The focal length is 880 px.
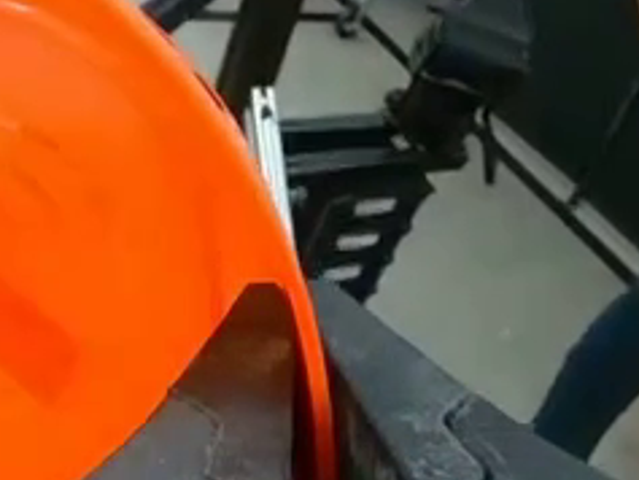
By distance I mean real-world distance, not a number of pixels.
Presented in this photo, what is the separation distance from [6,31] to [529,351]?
2006 millimetres

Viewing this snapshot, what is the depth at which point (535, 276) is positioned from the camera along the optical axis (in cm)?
226.2

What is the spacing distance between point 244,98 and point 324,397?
22.27 inches

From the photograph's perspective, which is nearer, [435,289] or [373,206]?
[373,206]

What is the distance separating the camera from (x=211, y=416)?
0.072m

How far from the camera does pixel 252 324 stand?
94 millimetres

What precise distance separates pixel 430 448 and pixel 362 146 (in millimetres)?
754

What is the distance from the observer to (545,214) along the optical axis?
2502 millimetres

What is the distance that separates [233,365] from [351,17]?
2.979 metres

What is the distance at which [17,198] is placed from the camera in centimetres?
12.8

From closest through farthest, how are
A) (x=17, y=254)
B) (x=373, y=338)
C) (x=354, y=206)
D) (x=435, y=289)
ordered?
(x=373, y=338) → (x=17, y=254) → (x=354, y=206) → (x=435, y=289)

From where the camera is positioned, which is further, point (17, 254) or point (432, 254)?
point (432, 254)

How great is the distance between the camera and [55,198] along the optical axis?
12.7 centimetres

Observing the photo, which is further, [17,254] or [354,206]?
[354,206]

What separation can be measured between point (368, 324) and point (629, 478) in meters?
0.691

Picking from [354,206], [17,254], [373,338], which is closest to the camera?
[373,338]

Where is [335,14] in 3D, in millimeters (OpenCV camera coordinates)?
(49, -778, 3001)

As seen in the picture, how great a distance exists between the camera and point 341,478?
3.30 inches

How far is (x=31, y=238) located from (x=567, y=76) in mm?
2612

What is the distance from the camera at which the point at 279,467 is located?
65mm

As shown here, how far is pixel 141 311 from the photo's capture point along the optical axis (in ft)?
0.428

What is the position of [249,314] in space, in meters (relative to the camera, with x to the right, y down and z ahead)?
(-0.008, 0.008, 0.097)

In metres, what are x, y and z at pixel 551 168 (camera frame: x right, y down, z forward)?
(0.673, -0.215, 2.664)
